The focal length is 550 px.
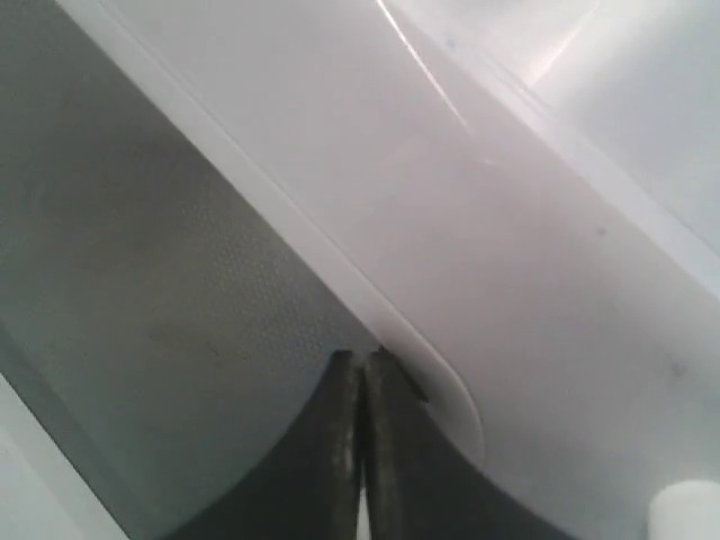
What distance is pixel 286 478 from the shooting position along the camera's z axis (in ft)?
0.234

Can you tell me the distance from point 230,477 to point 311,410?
0.241ft

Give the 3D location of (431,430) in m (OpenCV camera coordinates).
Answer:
(0.011, 0.028, 0.085)

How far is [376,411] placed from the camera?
92 mm

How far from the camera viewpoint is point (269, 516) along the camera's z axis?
6.2cm

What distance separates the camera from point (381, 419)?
89 millimetres

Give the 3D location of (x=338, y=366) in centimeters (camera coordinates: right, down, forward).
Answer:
(-0.4, 2.3, 10.8)

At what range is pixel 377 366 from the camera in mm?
108

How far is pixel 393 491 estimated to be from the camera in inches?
2.71

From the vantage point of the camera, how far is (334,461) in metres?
0.076

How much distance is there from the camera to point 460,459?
78 mm

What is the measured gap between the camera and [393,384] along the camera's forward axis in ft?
0.327

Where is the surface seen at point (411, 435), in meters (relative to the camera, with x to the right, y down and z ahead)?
(0.008, 0.028, 0.083)
